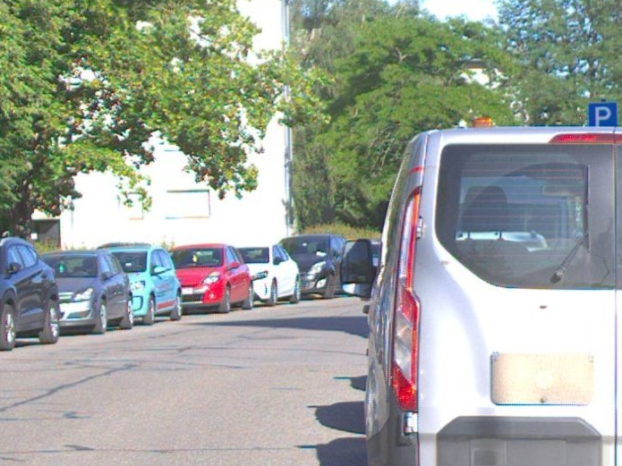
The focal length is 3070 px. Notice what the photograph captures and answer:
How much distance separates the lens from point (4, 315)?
43.8 metres

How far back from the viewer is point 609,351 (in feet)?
40.7

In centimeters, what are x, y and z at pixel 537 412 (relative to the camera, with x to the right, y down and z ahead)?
(89, 70, 1201)

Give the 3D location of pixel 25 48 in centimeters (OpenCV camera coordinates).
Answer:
(-678, -435, 7291)

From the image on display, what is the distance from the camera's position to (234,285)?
2499 inches

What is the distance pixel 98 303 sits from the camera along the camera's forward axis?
168ft

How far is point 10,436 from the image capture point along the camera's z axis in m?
23.1

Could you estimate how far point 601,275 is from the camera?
39.6ft

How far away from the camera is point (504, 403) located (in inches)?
474

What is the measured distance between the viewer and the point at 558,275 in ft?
39.3

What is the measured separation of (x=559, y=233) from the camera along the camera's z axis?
12.1 metres

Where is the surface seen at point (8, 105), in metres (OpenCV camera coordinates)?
(-7.17, -2.98, 72.87)
